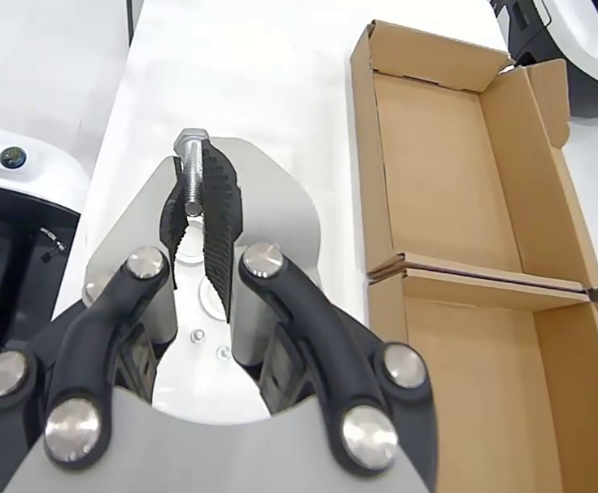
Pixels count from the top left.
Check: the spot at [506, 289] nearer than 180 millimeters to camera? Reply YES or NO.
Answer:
NO
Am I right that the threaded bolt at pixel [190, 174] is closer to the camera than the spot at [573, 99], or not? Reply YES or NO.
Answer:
YES
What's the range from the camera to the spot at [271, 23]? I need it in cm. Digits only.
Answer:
51.5
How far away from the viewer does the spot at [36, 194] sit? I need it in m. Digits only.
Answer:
0.632
